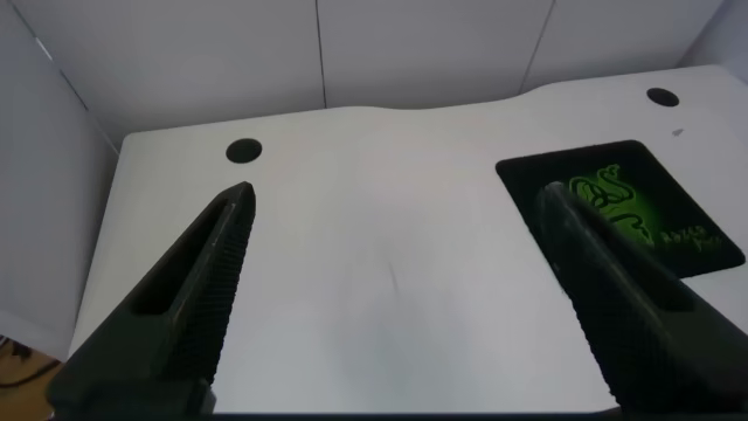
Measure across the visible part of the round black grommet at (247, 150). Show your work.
Real span ≈ 5.5 cm
Opposite edges: (227, 150), (261, 150)
Apparent span = 261 - 227 = 34 px
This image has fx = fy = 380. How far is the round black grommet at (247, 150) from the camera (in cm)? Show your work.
Depth = focal length · real span / apparent span = 380 · 5.5 / 34 = 61.5 cm
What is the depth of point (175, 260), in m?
0.09
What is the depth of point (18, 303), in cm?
37.4
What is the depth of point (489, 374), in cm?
41.8
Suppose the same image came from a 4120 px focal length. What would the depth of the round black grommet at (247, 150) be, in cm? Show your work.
Depth = focal length · real span / apparent span = 4120 · 5.5 / 34 = 666.5 cm
